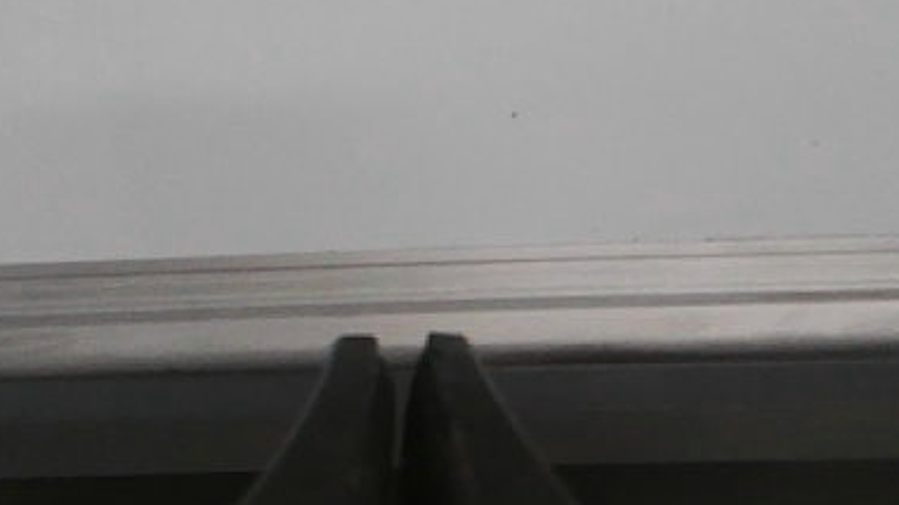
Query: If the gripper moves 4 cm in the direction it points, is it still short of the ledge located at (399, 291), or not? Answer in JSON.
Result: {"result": true}
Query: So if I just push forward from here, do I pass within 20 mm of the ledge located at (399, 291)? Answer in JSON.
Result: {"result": false}
